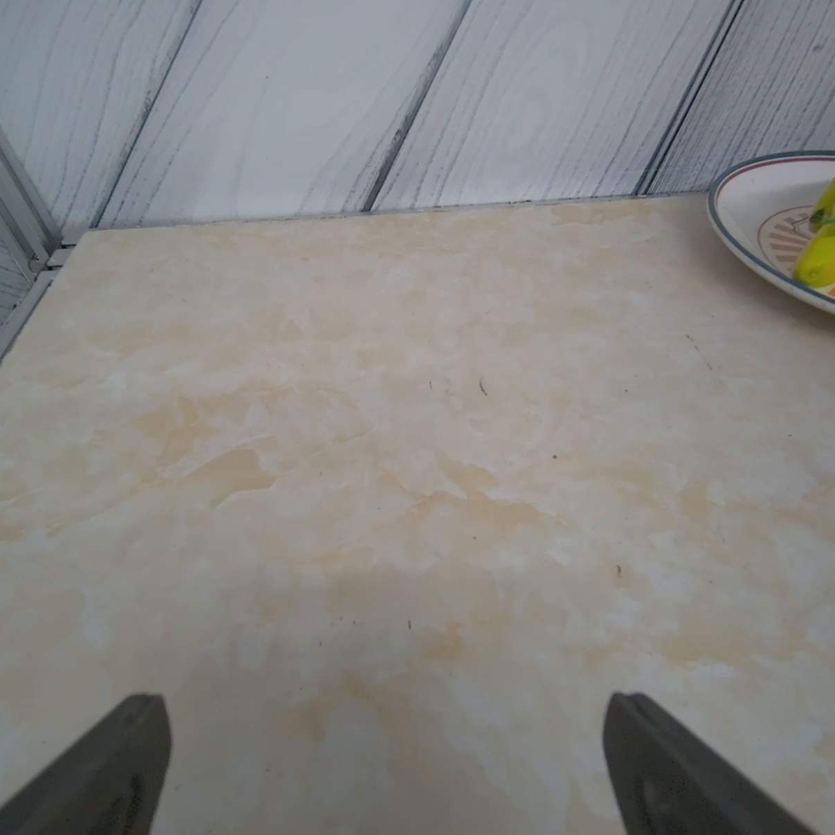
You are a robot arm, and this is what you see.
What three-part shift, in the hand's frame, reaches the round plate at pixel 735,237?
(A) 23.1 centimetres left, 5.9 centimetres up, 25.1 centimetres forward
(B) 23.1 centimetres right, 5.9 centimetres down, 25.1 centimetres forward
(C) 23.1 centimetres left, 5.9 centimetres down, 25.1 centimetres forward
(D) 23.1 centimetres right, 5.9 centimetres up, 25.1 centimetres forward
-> (D) 23.1 centimetres right, 5.9 centimetres up, 25.1 centimetres forward
